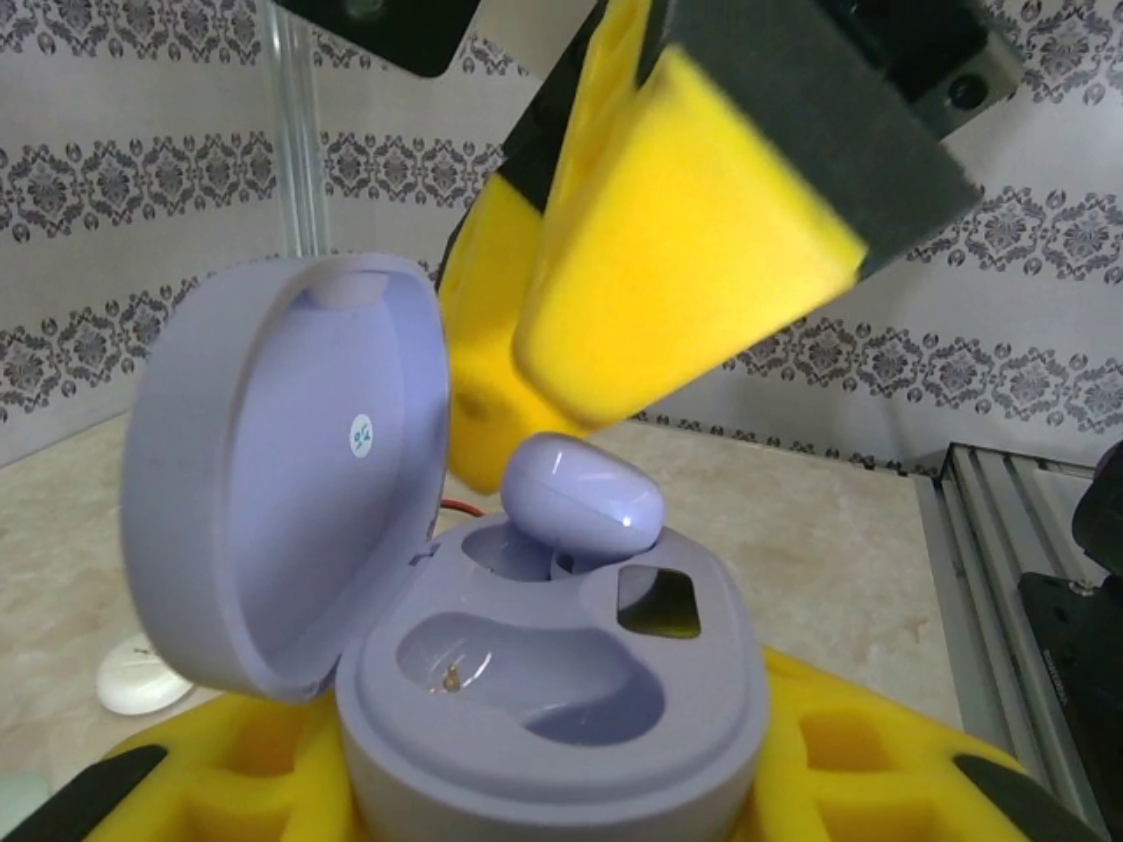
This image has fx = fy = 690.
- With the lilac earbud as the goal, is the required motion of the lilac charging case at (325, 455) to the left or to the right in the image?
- right
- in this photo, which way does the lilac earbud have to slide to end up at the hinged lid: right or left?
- left
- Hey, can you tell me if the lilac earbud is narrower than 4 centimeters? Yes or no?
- yes
